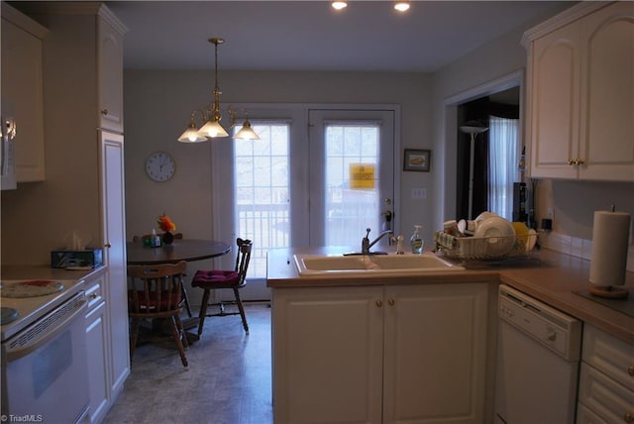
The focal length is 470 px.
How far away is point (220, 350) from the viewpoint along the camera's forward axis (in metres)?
3.65

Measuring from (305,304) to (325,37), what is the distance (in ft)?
7.14

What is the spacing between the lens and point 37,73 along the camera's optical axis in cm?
246

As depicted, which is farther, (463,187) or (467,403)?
(463,187)

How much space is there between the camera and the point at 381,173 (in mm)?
4898

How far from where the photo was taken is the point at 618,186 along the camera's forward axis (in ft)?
7.92

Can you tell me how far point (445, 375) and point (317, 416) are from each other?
667 mm

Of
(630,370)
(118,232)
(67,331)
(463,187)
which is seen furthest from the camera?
(463,187)

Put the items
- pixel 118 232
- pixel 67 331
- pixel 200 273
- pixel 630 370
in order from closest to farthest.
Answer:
pixel 630 370
pixel 67 331
pixel 118 232
pixel 200 273

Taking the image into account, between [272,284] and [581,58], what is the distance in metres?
1.79

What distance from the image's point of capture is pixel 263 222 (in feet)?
15.9

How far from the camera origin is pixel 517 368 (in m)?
2.15

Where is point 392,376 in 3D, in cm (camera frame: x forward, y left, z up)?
(233, -37, -82)

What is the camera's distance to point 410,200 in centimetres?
497

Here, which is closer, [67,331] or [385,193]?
[67,331]

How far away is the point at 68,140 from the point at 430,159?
3481 millimetres

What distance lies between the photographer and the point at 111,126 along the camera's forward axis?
2717 millimetres

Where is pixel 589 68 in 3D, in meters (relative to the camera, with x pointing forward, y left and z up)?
(2.15, -1.25, 0.65)

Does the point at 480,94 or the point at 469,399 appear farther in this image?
the point at 480,94

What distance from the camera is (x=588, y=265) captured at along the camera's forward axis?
2484 millimetres

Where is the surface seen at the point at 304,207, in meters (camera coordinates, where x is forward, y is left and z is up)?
(4.86, 0.13, 0.05)

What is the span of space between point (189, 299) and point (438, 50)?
11.0 ft

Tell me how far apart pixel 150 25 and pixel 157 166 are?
177 cm
